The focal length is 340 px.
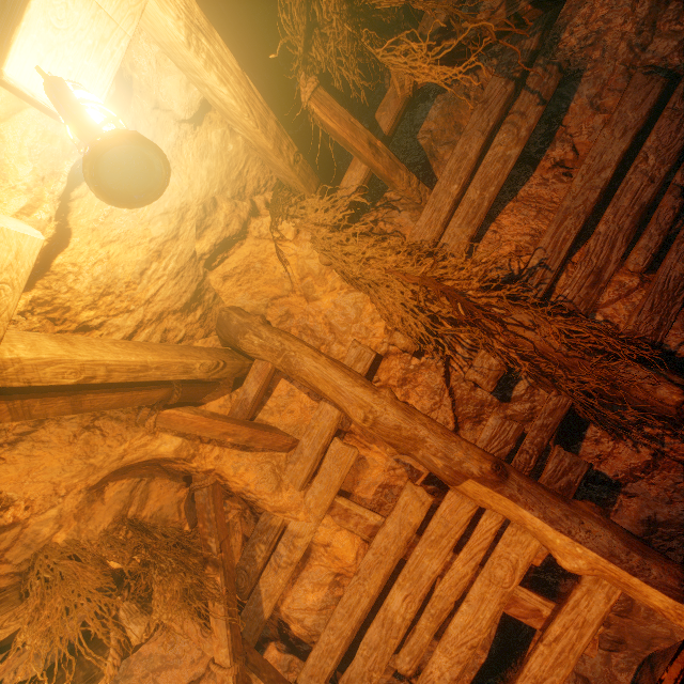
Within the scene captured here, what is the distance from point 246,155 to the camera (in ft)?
8.66

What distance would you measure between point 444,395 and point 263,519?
2038 mm

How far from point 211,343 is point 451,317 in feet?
7.10

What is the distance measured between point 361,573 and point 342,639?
1.95ft

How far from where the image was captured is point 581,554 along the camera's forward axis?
2.22 metres

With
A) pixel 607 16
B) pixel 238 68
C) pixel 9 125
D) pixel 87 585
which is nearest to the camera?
pixel 9 125

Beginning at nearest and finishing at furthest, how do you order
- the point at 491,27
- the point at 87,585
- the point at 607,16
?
the point at 491,27 → the point at 87,585 → the point at 607,16

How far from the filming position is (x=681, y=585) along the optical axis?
203 centimetres

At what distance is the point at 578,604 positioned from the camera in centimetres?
242

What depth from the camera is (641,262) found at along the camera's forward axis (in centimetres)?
251

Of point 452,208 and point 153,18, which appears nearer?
point 153,18

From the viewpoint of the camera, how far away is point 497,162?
2848 mm

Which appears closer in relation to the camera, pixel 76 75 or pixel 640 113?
pixel 76 75

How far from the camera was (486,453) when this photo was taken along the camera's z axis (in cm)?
248

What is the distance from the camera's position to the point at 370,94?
11.7 feet

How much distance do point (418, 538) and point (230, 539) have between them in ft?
5.97

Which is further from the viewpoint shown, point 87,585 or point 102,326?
point 87,585

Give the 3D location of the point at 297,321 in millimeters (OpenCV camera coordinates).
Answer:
(-441, -207, 3404)

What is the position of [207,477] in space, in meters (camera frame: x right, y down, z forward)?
(-1.19, 1.20, 3.04)

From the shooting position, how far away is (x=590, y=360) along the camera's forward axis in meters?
2.25

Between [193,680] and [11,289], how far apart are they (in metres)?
4.38

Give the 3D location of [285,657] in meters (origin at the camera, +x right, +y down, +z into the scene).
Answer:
(-0.56, 3.18, 3.44)

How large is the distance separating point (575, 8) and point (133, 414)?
5.06 meters
